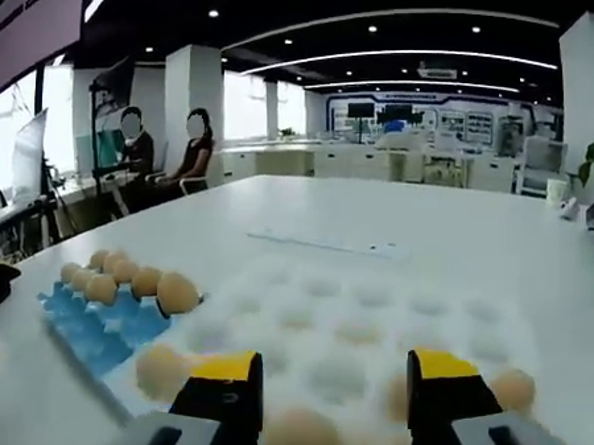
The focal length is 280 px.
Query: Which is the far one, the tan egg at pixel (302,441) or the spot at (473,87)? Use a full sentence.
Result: Seen from the camera, of the tan egg at pixel (302,441) and the spot at (473,87) the further one is the spot at (473,87).
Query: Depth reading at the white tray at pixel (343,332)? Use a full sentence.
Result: The white tray at pixel (343,332) is at a depth of 8.0 in.
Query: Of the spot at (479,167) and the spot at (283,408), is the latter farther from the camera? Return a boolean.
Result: false
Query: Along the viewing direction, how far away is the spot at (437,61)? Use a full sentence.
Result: The picture puts the spot at (437,61) at a depth of 189.0 in.
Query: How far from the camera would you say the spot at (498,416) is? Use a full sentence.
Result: The camera sees the spot at (498,416) at a depth of 1.8 in.
